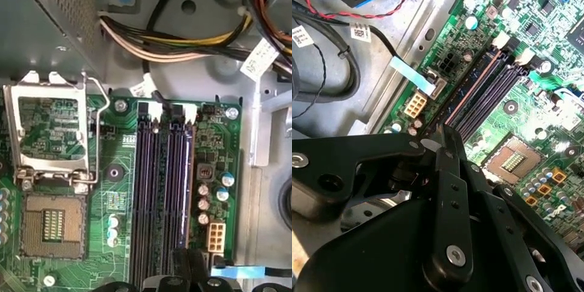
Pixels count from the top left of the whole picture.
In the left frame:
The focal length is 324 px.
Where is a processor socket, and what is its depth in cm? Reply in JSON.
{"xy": [50, 229], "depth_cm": 21.0}
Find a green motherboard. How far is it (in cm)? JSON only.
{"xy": [114, 204], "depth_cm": 21.2}
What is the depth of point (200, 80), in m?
0.221
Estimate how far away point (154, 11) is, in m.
0.216
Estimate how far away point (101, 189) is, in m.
0.212
